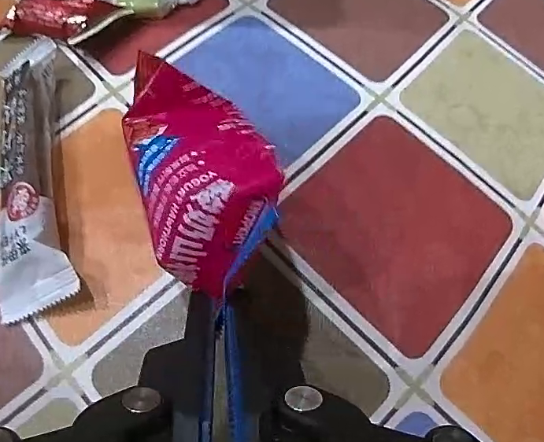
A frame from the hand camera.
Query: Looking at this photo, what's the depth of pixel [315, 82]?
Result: Pixel [315, 82] sits about 18.5 cm away.
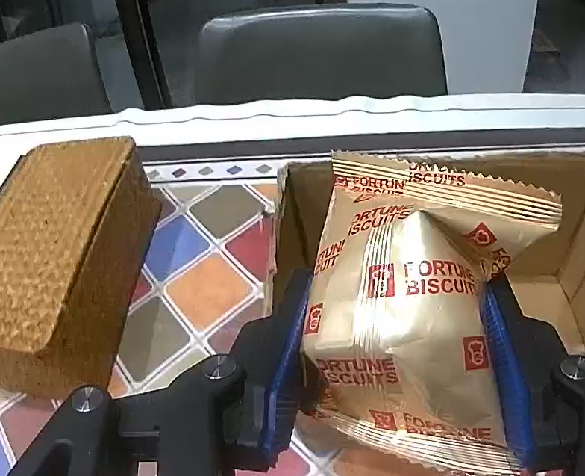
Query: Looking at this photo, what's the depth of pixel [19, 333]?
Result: Pixel [19, 333] sits about 30.5 cm away.
